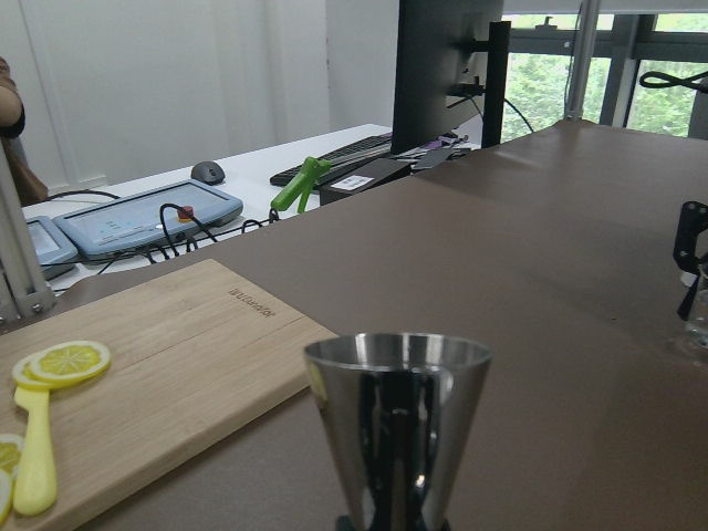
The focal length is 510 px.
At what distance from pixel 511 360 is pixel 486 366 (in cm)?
34.0

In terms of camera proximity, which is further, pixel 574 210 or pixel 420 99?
pixel 420 99

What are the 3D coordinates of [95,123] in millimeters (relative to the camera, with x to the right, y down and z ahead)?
(-1180, -662, 2343)

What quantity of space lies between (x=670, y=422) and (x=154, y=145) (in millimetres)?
2626

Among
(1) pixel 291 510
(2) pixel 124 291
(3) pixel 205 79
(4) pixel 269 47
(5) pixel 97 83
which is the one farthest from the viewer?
(3) pixel 205 79

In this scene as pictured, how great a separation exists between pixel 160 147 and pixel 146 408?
2479mm

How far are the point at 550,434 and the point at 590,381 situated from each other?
2.97 inches

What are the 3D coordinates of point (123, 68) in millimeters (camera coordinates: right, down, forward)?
(-1060, -920, 2356)

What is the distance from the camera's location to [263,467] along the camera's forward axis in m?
0.35

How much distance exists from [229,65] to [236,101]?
0.17m

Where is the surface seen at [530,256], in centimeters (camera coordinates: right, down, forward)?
(20.9, -1.5, 61.3)

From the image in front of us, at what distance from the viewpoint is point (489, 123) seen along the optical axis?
3.534ft

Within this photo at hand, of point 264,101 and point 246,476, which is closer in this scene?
point 246,476

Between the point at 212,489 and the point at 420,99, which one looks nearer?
the point at 212,489

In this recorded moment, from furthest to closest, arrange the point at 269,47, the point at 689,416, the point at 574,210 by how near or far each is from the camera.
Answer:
the point at 269,47 → the point at 574,210 → the point at 689,416

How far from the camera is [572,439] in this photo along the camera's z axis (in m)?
0.36

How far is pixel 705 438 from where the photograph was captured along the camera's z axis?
355 millimetres

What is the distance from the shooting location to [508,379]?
16.44 inches

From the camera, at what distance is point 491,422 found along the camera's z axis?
1.233 ft

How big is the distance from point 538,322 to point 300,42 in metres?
2.20

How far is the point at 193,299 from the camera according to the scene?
1.674 ft

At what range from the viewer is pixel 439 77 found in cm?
97.2

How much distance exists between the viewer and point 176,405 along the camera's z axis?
375 mm
